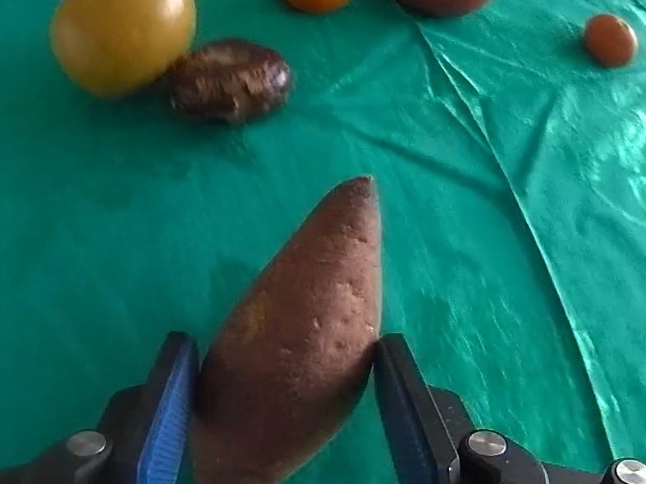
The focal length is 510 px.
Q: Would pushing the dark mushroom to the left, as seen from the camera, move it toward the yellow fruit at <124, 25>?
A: Yes
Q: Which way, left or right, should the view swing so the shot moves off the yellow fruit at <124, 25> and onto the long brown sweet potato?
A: Right
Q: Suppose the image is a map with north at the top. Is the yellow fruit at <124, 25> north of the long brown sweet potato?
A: Yes
